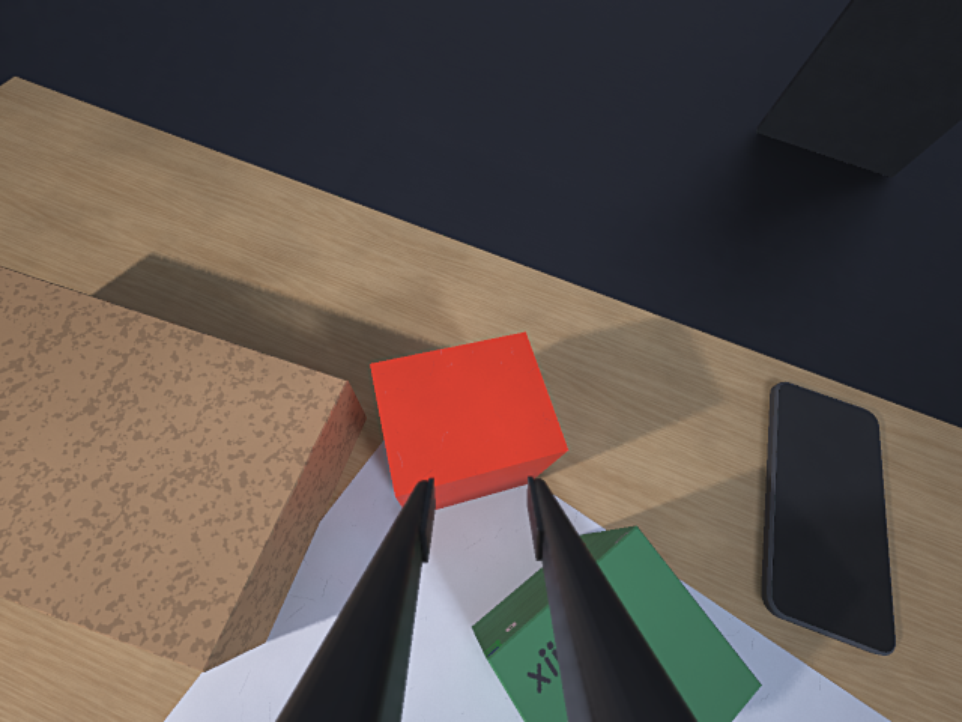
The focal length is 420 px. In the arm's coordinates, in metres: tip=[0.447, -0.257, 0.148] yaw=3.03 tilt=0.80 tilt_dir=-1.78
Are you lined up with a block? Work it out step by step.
Block: pixel (466, 418)
Going straight down, the gripper lands at: (453, 534)
Error right in the image ≈ 0.003 m
Error up in the image ≈ 0.045 m
Image right, in the arm's axes = (cos(yaw), sin(yaw)) = (cos(3.03), sin(3.03)) = (-0.994, 0.111)
Image up, in the arm's axes = (-sin(yaw), cos(yaw)) = (-0.111, -0.994)
Move = error right · image right + error up · image up = 0.003 · (-0.994, 0.111) + 0.045 · (-0.111, -0.994) = (-0.008, -0.044) m
New position = tip + move = (0.447, -0.257) + (-0.008, -0.044) = (0.439, -0.301) m
Length of the move = √((-0.008)² + (-0.044)²) = 0.045 m
Lined up (within 0.02 m)? 0.045 ≥ 0.02, so no
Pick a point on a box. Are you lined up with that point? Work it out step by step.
Box: pixel (656, 612)
Going straight down, the gripper lands at: (453, 534)
Error right in the image ≈ 0.081 m
Error up in the image ≈ -0.034 m
Image right, in the arm's axes = (cos(yaw), sin(yaw)) = (cos(3.03), sin(3.03)) = (-0.994, 0.111)
Image up, in the arm's axes = (-sin(yaw), cos(yaw)) = (-0.111, -0.994)
Move = error right · image right + error up · image up = 0.081 · (-0.994, 0.111) + (-0.034) · (-0.111, -0.994) = (-0.077, 0.043) m
New position = tip + move = (0.447, -0.257) + (-0.077, 0.043) = (0.370, -0.214) m
Length of the move = √((-0.077)² + 0.043²) = 0.088 m
Lined up (within 0.02 m)? 0.088 ≥ 0.02, so no
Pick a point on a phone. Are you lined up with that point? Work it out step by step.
Phone: pixel (827, 521)
Going straight down, the gripper lands at: (453, 534)
Error right in the image ≈ 0.242 m
Error up in the image ≈ 0.005 m
Image right, in the arm's axes = (cos(yaw), sin(yaw)) = (cos(3.03), sin(3.03)) = (-0.994, 0.111)
Image up, in the arm's axes = (-sin(yaw), cos(yaw)) = (-0.111, -0.994)
Move = error right · image right + error up · image up = 0.242 · (-0.994, 0.111) + 0.005 · (-0.111, -0.994) = (-0.241, 0.022) m
New position = tip + move = (0.447, -0.257) + (-0.241, 0.022) = (0.206, -0.235) m
Length of the move = √((-0.241)² + 0.022²) = 0.242 m
Lined up (within 0.02 m)? 0.242 ≥ 0.02, so no
